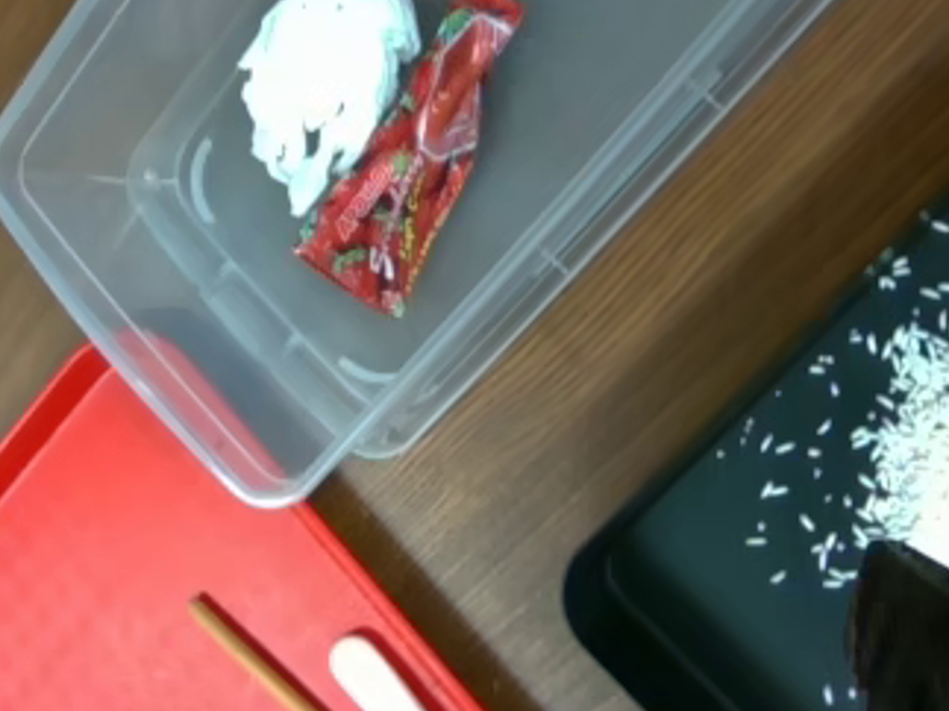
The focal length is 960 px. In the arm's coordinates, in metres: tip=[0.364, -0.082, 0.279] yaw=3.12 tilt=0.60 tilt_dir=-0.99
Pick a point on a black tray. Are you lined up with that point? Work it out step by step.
Black tray: pixel (715, 639)
Going straight down, the gripper lands at: (666, 368)
Offset right in the picture ≈ 0.018 m
Offset up in the picture ≈ -0.100 m
Picture right, in the arm's axes = (cos(yaw), sin(yaw)) = (cos(3.12), sin(3.12)) = (-1.000, 0.022)
Picture up, in the arm's axes = (-sin(yaw), cos(yaw)) = (-0.022, -1.000)
Move = offset right × picture right + offset up × picture up = 0.018 × (-1.000, 0.022) + (-0.100) × (-0.022, -1.000) = (-0.016, 0.100) m
Target = tip + move = (0.364, -0.082) + (-0.016, 0.100) = (0.348, 0.018) m
Length of the move = √((-0.016)² + 0.100²) = 0.101 m
Lined up (within 0.02 m)? 0.101 ≥ 0.02, so no
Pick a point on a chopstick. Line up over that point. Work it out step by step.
Chopstick: pixel (286, 691)
Going straight down, the gripper lands at: (666, 368)
Offset right in the picture ≈ -0.160 m
Offset up in the picture ≈ -0.146 m
Picture right, in the arm's axes = (cos(yaw), sin(yaw)) = (cos(3.12), sin(3.12)) = (-1.000, 0.022)
Picture up, in the arm's axes = (-sin(yaw), cos(yaw)) = (-0.022, -1.000)
Move = offset right × picture right + offset up × picture up = -0.160 × (-1.000, 0.022) + (-0.146) × (-0.022, -1.000) = (0.163, 0.142) m
Target = tip + move = (0.364, -0.082) + (0.163, 0.142) = (0.527, 0.060) m
Length of the move = √(0.163² + 0.142²) = 0.216 m
Lined up before the move (within 0.02 m)? 0.216 ≥ 0.02, so no
